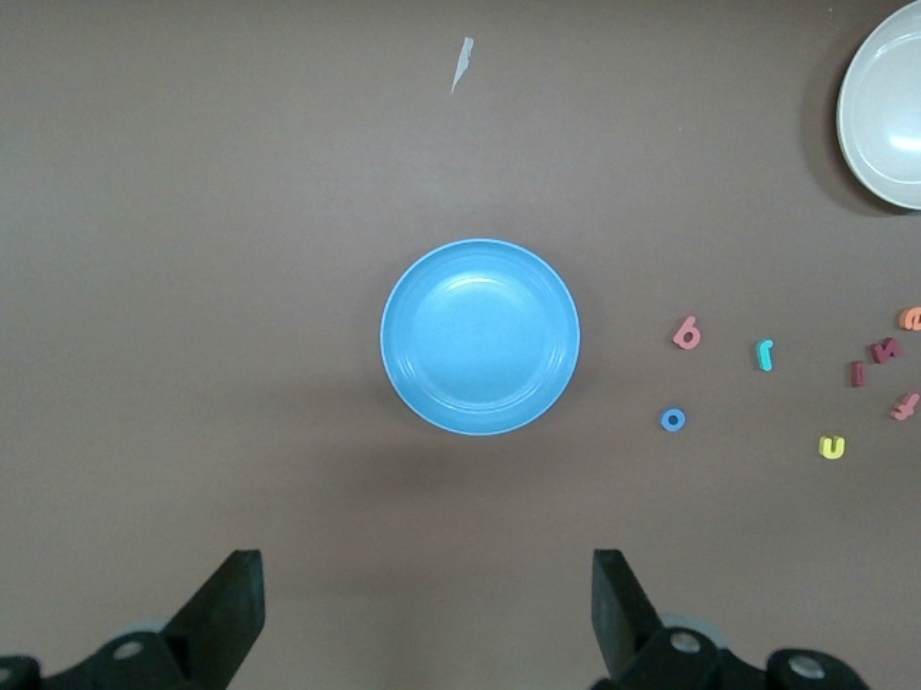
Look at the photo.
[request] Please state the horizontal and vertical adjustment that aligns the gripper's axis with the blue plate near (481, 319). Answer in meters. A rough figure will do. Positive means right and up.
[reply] (0.03, 0.06)
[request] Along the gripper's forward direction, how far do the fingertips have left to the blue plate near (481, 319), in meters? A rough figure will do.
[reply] 0.41
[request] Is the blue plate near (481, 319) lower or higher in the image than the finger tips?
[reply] higher
